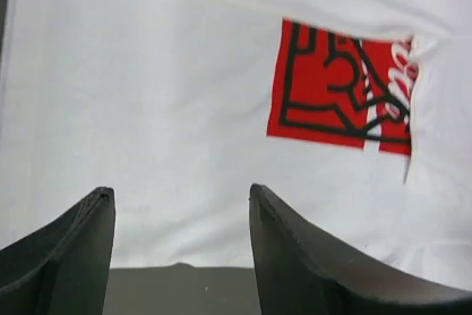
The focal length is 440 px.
The left/right gap between the gripper fingers and the shirt @ <151, 92> measures 24 mm left.
Projected onto the approach axis, the distance from the fingertips to the shirt @ <151, 92> comes to 176 mm.
